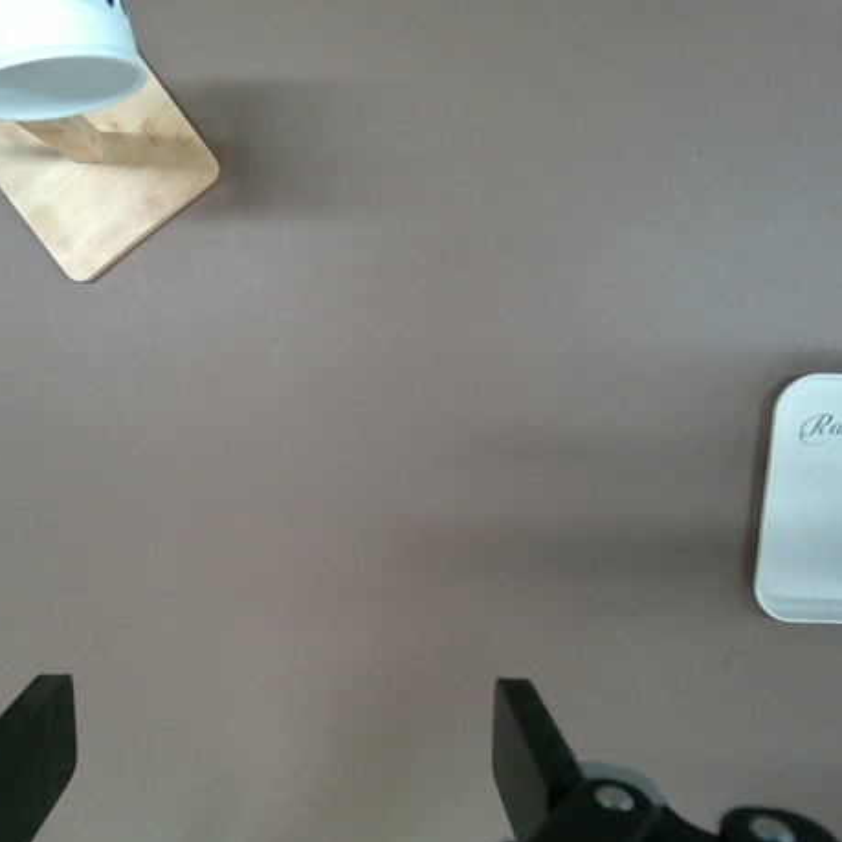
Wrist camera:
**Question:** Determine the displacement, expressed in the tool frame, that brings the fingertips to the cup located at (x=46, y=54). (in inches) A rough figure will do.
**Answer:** The fingertips will meet the cup located at (x=46, y=54) after a gripper-frame move of 5 inches to the left, 9 inches up and 7 inches forward.

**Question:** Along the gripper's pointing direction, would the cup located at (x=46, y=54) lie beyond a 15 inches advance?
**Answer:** No.

